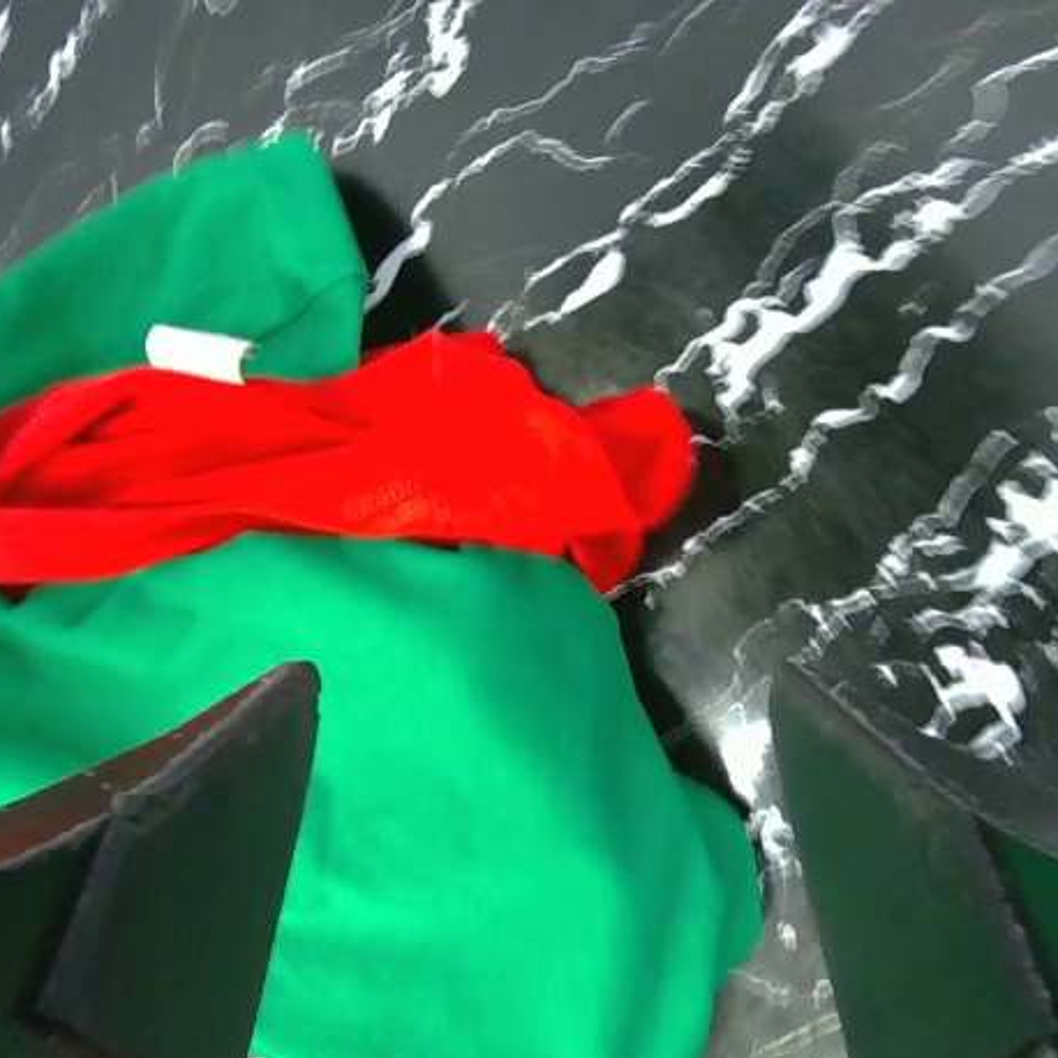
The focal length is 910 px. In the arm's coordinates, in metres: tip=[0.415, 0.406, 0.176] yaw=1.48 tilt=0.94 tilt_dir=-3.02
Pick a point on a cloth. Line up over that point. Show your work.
Cloth: at (123, 472)
Where the gripper would land: (686, 640)
Gap right in the picture ~ -0.150 m
Gap up in the picture ~ 0.052 m
Picture right, in the arm's axes = (cos(yaw), sin(yaw)) = (cos(1.48), sin(1.48)) = (0.091, 0.996)
Picture up, in the arm's axes = (-sin(yaw), cos(yaw)) = (-0.996, 0.091)
Move = gap right * picture right + gap up * picture up = -0.150 * (0.091, 0.996) + 0.052 * (-0.996, 0.091) = (-0.065, -0.145) m
Target = tip + move = (0.415, 0.406) + (-0.065, -0.145) = (0.350, 0.261) m
Length of the move = sqrt((-0.065)**2 + (-0.145)**2) = 0.159 m
Lined up before the move (within 0.02 m)? 0.159 >= 0.02, so no
